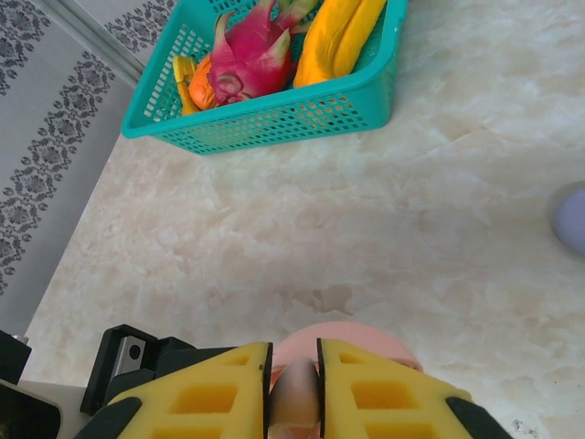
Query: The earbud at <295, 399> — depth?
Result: 8.2 cm
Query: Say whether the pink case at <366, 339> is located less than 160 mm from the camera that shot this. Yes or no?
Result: Yes
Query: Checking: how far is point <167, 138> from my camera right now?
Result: 45.9 cm
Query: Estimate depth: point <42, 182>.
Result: 63.1 cm
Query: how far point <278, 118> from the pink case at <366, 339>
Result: 30.3 cm
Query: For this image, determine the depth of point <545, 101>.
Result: 30.6 cm
